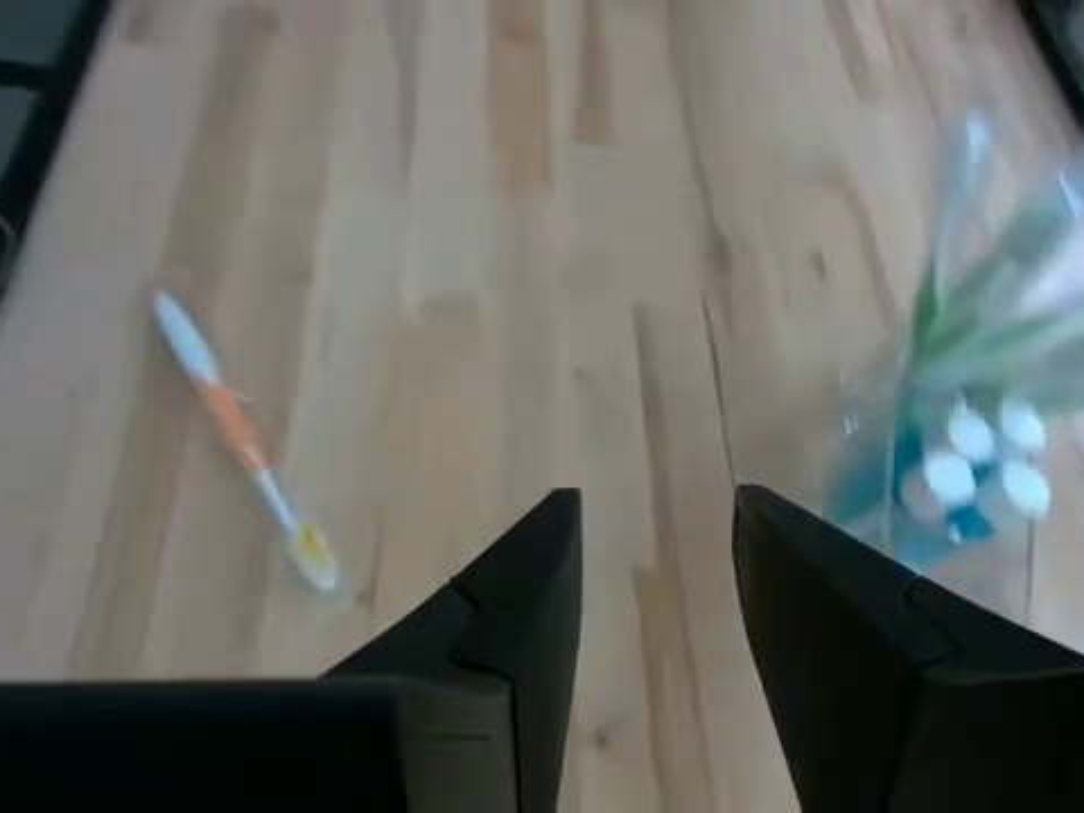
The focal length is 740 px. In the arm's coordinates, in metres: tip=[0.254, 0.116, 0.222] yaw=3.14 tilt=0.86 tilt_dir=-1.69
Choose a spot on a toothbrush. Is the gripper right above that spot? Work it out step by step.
Toothbrush: pixel (306, 545)
Going straight down, the gripper lands at: (553, 702)
Error right in the picture ~ -0.112 m
Error up in the picture ~ 0.062 m
Picture right, in the arm's axes = (cos(yaw), sin(yaw)) = (cos(3.14), sin(3.14)) = (-1.000, 0.002)
Picture up, in the arm's axes = (-sin(yaw), cos(yaw)) = (-0.002, -1.000)
Move = error right * picture right + error up * picture up = -0.112 * (-1.000, 0.002) + 0.062 * (-0.002, -1.000) = (0.112, -0.062) m
New position = tip + move = (0.254, 0.116) + (0.112, -0.062) = (0.366, 0.054) m
Length of the move = sqrt(0.112**2 + (-0.062)**2) = 0.128 m
Lined up (within 0.02 m)? 0.128 >= 0.02, so no
